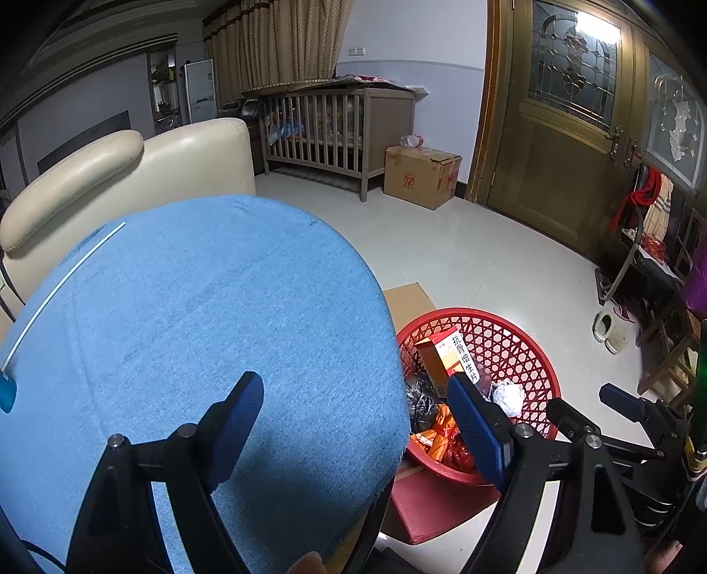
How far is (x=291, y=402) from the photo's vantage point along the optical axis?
0.214 meters

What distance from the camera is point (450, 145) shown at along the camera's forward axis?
5.955ft

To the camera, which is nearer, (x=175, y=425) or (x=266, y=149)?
(x=175, y=425)

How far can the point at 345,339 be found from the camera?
0.863ft

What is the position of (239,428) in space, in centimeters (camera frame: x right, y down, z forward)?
(-4.1, 4.5, 8.4)

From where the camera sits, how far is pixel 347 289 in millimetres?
314

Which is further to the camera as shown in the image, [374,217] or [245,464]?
[374,217]

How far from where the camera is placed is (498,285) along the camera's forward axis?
126.4 centimetres

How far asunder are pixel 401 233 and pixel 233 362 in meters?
1.476

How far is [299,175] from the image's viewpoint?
2.304 metres

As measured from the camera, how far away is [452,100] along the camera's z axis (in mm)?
1549

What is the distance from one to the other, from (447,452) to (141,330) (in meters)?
0.402

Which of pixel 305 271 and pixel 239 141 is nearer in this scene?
pixel 305 271

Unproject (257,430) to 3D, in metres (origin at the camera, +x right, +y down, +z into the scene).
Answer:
(-0.077, 0.104, 0.194)

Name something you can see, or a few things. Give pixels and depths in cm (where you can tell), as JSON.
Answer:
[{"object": "thin white stick", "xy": [74, 268]}, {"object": "blue cloth", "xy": [199, 318], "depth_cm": 27.9}]

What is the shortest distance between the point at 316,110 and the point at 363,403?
6.841 ft

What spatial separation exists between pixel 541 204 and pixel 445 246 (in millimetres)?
1014

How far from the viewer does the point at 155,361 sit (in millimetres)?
233
